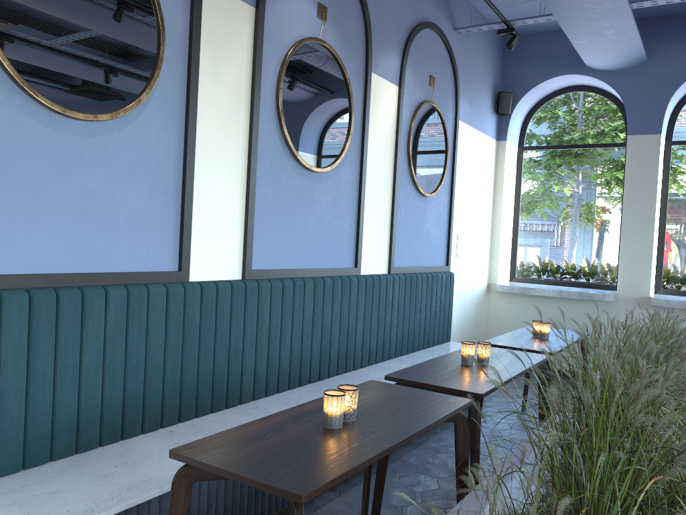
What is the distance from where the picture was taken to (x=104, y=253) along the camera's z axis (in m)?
2.62

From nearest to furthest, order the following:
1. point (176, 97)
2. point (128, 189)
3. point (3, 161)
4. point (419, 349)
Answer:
point (3, 161) → point (128, 189) → point (176, 97) → point (419, 349)

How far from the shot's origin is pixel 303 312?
3792 millimetres

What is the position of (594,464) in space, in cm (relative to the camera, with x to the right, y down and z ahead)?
(64, 52, 151)

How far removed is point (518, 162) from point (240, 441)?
20.7 feet

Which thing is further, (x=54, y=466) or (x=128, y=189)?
(x=128, y=189)

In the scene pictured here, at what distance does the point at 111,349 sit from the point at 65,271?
0.39 meters

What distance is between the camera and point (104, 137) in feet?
8.48

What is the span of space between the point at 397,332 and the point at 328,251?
1185 millimetres

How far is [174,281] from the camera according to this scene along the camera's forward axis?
116 inches

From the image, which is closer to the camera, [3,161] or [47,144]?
[3,161]

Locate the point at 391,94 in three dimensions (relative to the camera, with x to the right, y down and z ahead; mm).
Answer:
(389, -1302, 4763)

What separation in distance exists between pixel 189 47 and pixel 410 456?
283 cm

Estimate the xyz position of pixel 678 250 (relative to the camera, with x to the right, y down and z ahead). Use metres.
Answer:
(3.66, -0.08, 6.48)

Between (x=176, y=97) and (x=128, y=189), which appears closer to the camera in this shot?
(x=128, y=189)

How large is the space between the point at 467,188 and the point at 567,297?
62.2 inches

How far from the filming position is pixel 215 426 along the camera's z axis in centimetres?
294

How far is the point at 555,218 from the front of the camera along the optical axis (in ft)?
23.6

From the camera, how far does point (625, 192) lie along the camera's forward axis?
631cm

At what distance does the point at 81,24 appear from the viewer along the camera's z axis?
96.3 inches

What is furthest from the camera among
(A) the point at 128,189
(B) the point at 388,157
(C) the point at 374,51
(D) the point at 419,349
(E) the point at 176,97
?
(D) the point at 419,349

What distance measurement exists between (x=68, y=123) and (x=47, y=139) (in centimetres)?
12

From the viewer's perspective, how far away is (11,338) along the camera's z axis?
7.25 feet
